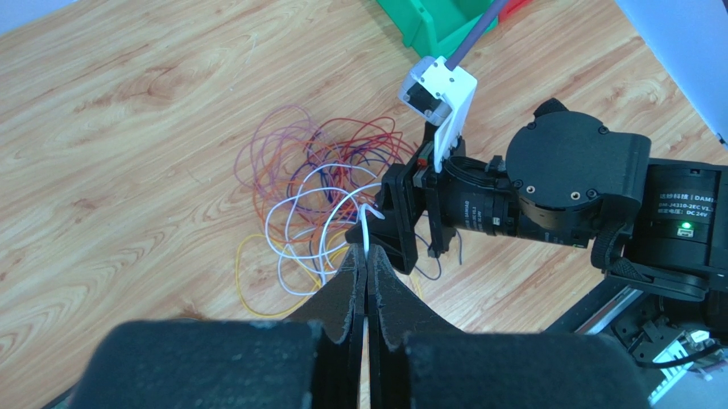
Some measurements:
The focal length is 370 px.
Prompt: Would the spot at (189,45) be more than 33 centimetres from the camera in this shot? Yes or no?
Response: Yes

Prompt: does the spot at (48,86) exceed 30 centimetres in distance from the camera
Yes or no?
Response: Yes

Prompt: Which of the spot at (17,165) or the spot at (409,201) is the shorter distance from the camera? Reply in plain English.
Response: Of the spot at (17,165) and the spot at (409,201), nearest the camera position is the spot at (409,201).

